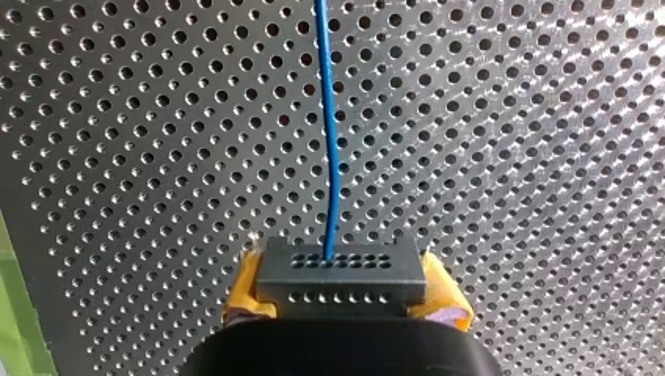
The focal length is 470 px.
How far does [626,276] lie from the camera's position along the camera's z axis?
406mm

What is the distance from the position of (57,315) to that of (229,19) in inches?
11.19

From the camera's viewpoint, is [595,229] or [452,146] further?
[595,229]

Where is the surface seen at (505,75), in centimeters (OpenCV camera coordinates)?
(11.9, -8.7, 32.8)

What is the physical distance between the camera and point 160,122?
1.085 ft

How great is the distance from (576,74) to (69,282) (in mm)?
416

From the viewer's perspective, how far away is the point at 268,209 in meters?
0.363

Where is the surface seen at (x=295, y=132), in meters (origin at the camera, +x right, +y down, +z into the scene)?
(-0.028, -0.050, 0.341)

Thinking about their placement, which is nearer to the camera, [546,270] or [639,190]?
[639,190]

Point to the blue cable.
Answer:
[328, 141]

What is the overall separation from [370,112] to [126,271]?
0.763 ft

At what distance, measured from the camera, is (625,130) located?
353 mm

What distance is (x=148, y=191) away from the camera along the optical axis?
35.3 cm

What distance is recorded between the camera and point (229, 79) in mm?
322

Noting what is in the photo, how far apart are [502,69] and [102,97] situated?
0.274m

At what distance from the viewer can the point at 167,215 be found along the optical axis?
1.186ft

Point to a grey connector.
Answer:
(342, 274)

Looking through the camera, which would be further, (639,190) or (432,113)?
(639,190)

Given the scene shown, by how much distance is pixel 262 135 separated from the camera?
0.338 meters
